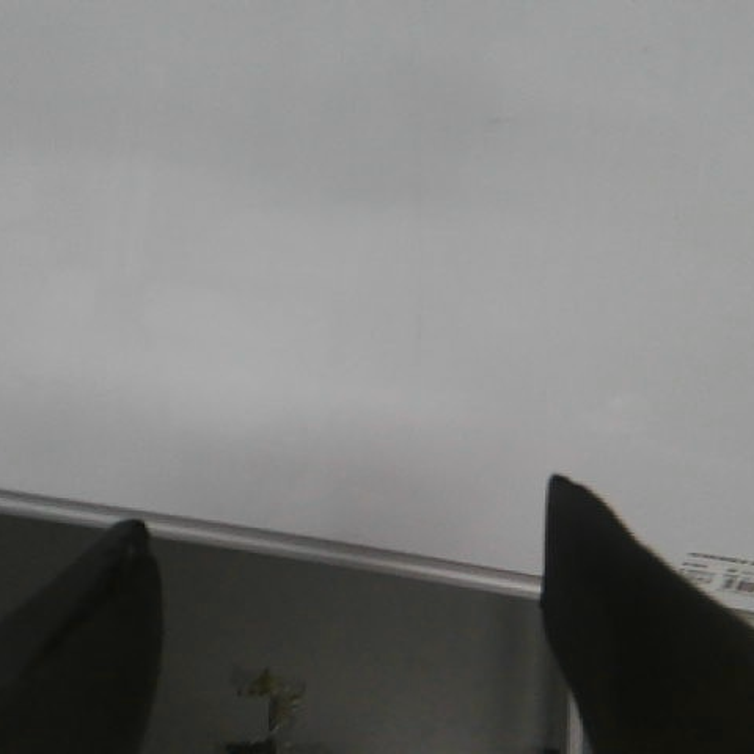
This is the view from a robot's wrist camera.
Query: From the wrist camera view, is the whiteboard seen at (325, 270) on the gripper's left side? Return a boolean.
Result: True
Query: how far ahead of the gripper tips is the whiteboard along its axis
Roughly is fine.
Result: 9 inches.
